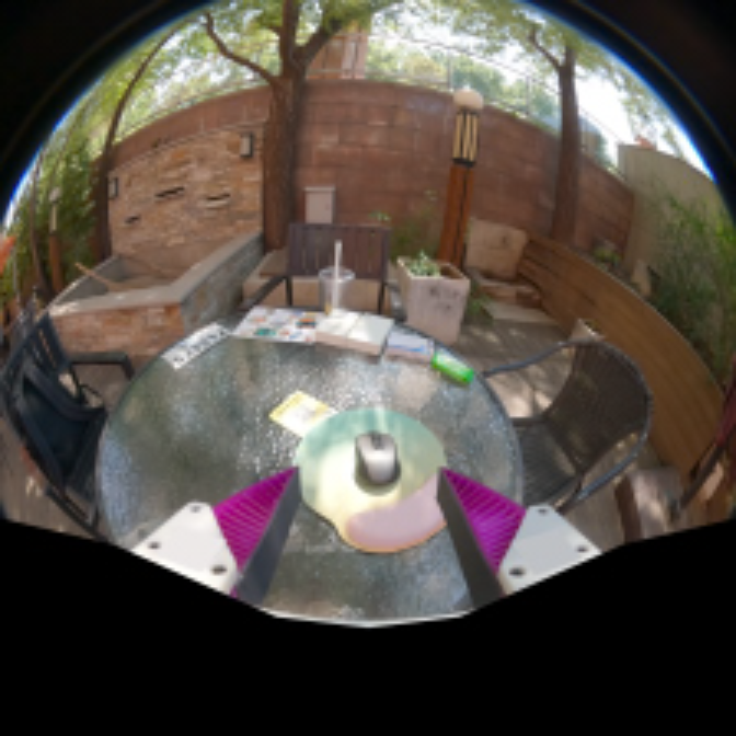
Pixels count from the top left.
Question: Is the spot at [211, 412] more distant from the camera than 40 in?
Answer: no

Question: Which has the larger depth value, the spot at [340, 336] or the spot at [238, 142]?
Answer: spot at [238, 142]

Question: Which is farther out, the spot at [349, 326] or the spot at [471, 435]?
Answer: spot at [349, 326]

